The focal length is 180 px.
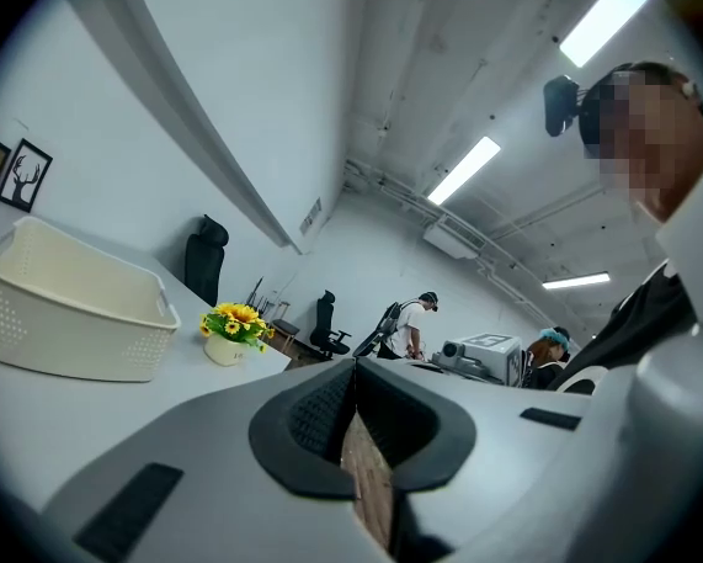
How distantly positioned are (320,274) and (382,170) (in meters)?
1.977

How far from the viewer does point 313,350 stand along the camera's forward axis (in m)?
2.980

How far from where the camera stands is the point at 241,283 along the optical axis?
76.82 inches

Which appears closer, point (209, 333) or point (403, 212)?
point (209, 333)

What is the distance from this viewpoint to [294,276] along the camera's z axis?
10.195ft

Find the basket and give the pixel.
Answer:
[73, 319]

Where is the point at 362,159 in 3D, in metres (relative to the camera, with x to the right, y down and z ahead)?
(0.158, -1.794, 2.425)

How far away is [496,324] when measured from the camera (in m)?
3.312

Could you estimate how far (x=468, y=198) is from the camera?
2.409 m

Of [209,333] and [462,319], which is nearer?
[209,333]

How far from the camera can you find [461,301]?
3.293 metres

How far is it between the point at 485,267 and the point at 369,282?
86.01 inches

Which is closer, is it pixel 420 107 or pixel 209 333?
pixel 209 333

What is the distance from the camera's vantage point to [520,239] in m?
2.563

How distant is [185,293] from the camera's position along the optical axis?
670 mm

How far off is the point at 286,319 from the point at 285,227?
167.1 centimetres

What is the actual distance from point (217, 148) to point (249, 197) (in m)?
0.573

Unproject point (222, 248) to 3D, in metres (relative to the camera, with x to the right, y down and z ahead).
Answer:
(-0.975, -0.242, 1.235)
